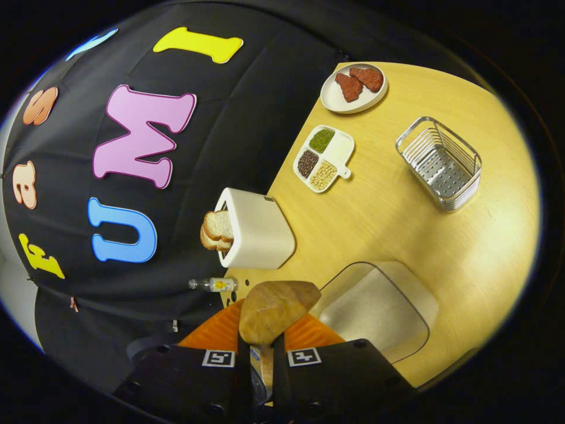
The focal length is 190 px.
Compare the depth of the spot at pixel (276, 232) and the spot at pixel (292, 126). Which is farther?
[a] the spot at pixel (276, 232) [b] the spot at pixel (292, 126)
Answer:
b
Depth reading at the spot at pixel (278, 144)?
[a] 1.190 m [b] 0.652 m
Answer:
b
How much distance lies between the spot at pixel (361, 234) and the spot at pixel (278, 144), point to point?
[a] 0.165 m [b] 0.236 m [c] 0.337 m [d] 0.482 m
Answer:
d
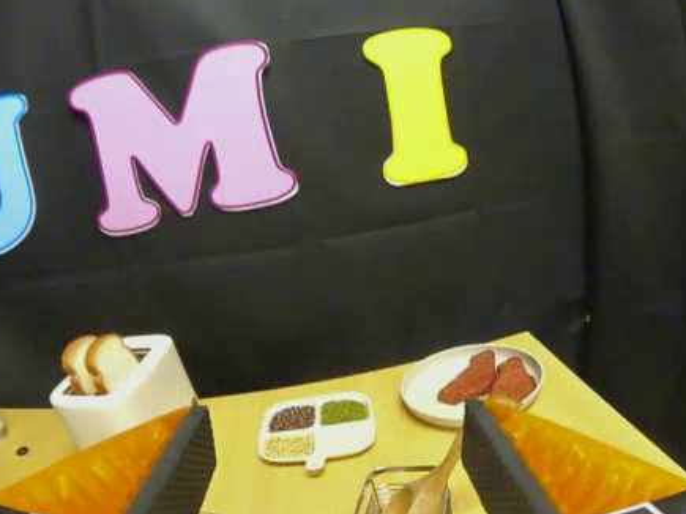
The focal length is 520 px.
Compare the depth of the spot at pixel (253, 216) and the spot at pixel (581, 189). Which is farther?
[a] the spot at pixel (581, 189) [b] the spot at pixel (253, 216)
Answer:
a
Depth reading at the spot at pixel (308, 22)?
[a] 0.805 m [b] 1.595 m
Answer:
a
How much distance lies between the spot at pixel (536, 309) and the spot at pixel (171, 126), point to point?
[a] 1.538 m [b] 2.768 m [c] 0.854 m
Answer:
c
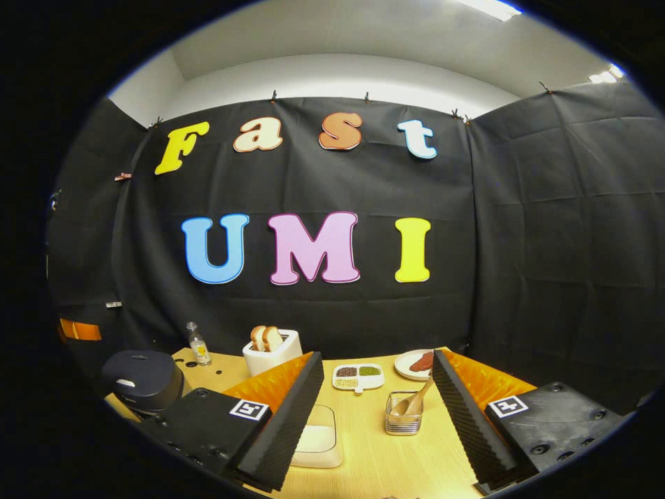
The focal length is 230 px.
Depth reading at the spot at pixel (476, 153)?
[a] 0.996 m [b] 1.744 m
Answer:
a
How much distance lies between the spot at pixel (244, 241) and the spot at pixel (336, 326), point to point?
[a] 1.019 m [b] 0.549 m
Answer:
b
